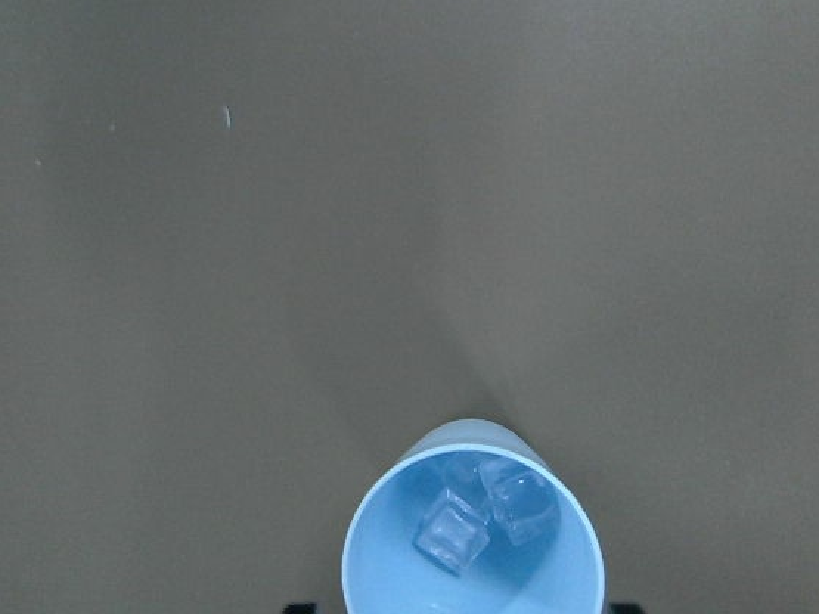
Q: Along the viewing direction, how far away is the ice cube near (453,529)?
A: 272 millimeters, roughly.
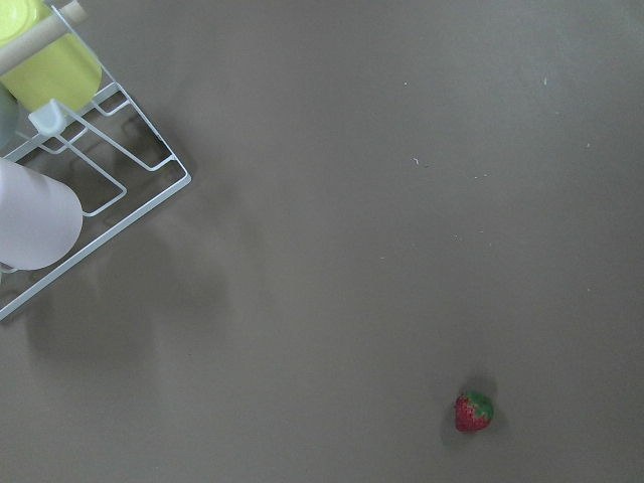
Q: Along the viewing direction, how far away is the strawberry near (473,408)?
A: 390 millimeters, roughly.
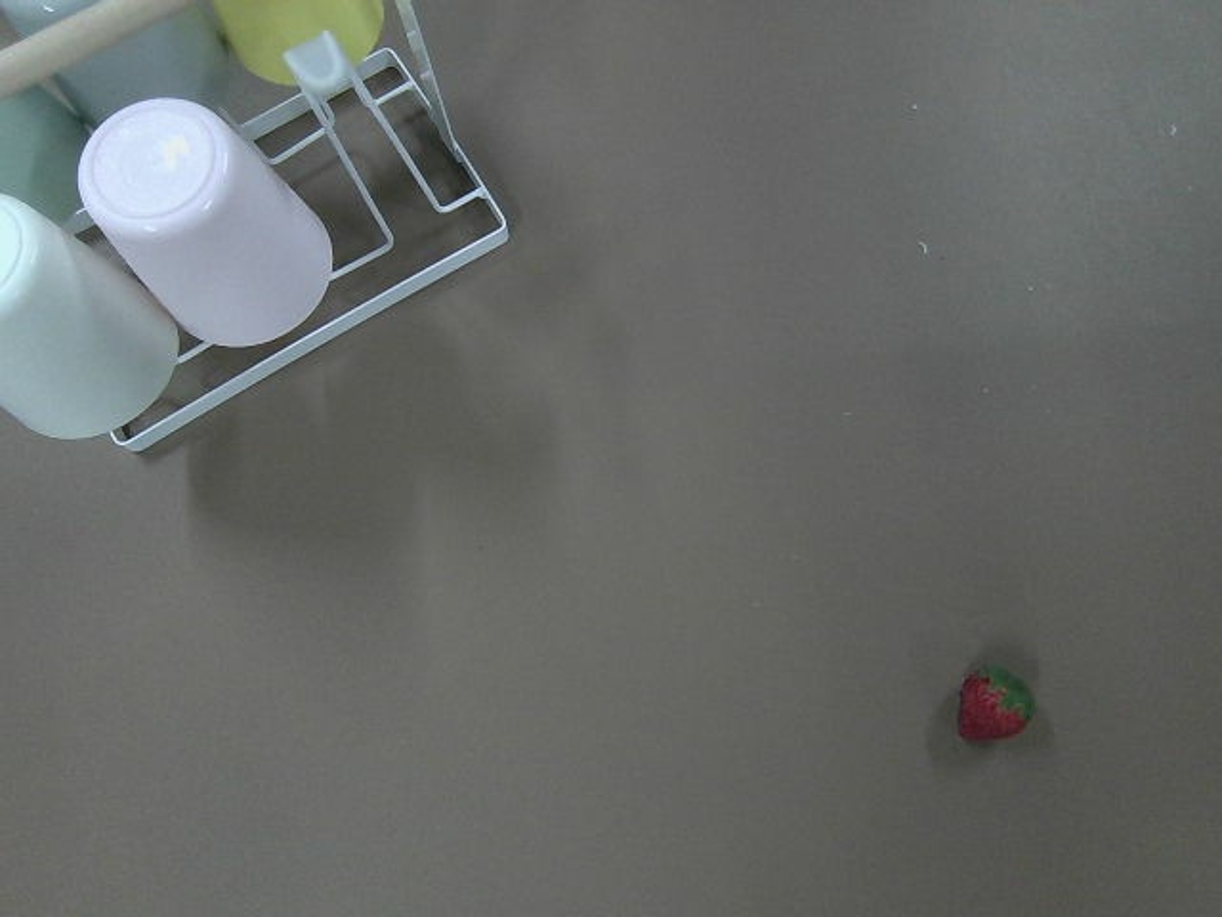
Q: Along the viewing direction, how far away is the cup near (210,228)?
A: 318 millimeters, roughly.
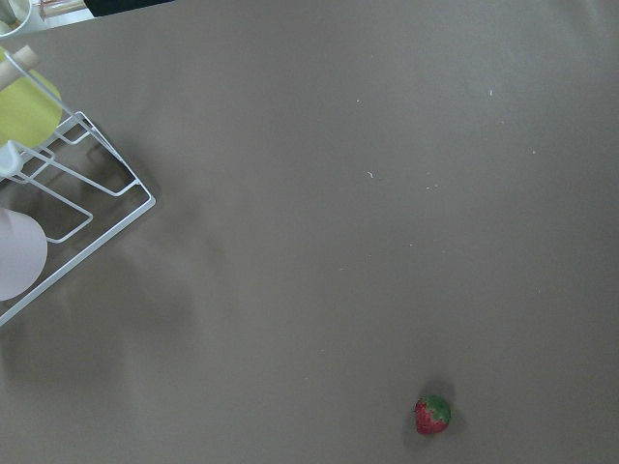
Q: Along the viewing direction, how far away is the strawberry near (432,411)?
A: 391 millimeters, roughly.
